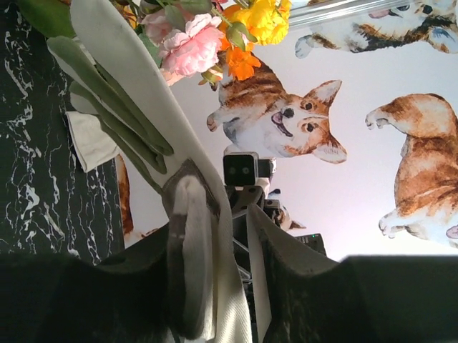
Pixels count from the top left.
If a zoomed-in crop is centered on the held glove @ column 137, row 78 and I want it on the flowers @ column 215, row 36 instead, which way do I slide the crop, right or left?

Right.

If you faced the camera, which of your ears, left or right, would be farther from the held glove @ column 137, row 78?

Left.

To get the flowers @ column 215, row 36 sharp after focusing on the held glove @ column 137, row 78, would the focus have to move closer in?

No.

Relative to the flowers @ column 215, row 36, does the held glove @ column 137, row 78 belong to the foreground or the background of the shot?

The foreground.

